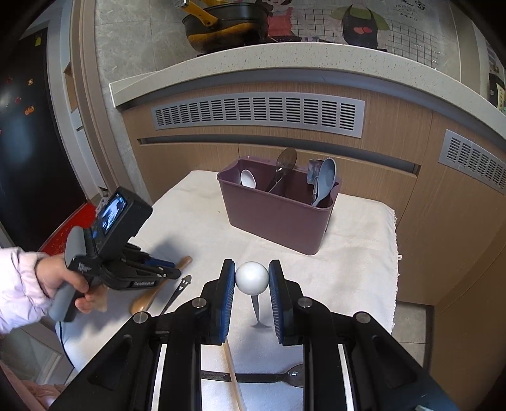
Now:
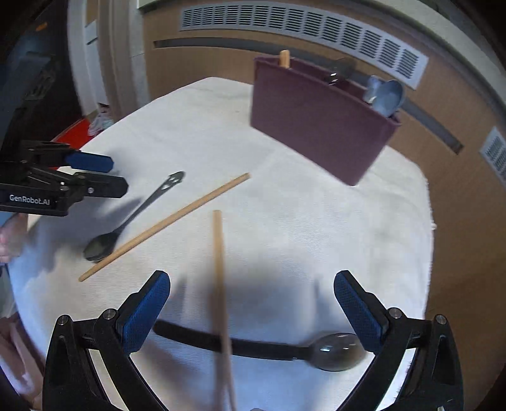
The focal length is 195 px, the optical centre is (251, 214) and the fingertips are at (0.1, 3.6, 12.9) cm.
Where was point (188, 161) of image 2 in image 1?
[191, 266]
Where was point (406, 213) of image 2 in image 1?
[363, 262]
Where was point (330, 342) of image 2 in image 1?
[297, 369]
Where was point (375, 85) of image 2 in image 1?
[314, 168]
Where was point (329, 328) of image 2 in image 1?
[295, 361]
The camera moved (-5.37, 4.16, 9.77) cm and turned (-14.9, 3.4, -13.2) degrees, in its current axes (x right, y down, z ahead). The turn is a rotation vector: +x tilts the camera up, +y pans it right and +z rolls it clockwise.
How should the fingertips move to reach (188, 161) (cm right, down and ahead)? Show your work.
In image 1: (191, 266)
Lens distortion: too large to triangulate
Estimated depth ≈ 21.4 cm
Right of the camera ≈ -7.4 cm
Down from the camera ≈ -6.2 cm
From the fingertips = (right, down, depth) - fingertips = (-7.4, -6.2, 21.4) - (0.1, 3.6, 12.9) = (-7.5, -9.8, 8.5) cm
Would closing now pinch that exact spot? no
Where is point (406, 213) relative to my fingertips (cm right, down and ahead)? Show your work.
In image 1: (363, 262)
Lens distortion: too large to triangulate
Estimated depth ≈ 20.0 cm
Right of the camera ≈ 20.7 cm
Down from the camera ≈ -0.1 cm
From the fingertips = (right, down, depth) - fingertips = (20.7, -0.1, 20.0) - (0.1, 3.6, 12.9) = (20.6, -3.7, 7.1) cm
Would closing now pinch that exact spot? no
